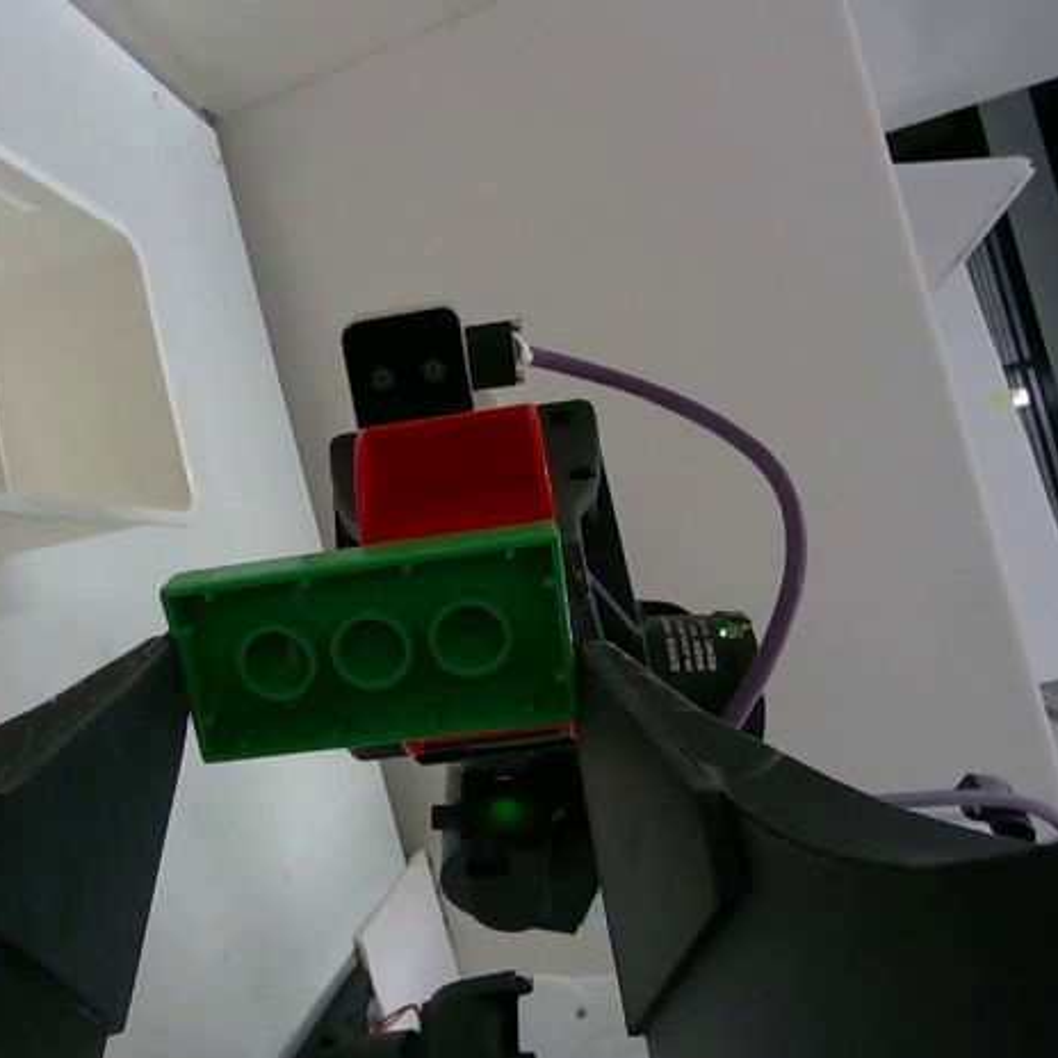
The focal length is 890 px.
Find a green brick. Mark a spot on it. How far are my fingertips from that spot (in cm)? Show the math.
Where the fingertips would meet: pixel (393, 657), depth ≈ 14.9 cm
Green brick: pixel (416, 639), depth ≈ 13.8 cm
Ahead = object depth − fingertip depth = 13.8 − 14.9 = -1.1 cm
Right of the fingertips ≈ 0.4 cm
Down from the fingertips ≈ -0.4 cm
Total distance = √(ahead² + right² + down²) = √((-1.1)² + 0.4² + (-0.4)²) = 1.2 cm
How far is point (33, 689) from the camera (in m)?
0.404
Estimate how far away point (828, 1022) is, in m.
0.062
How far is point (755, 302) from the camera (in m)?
0.739
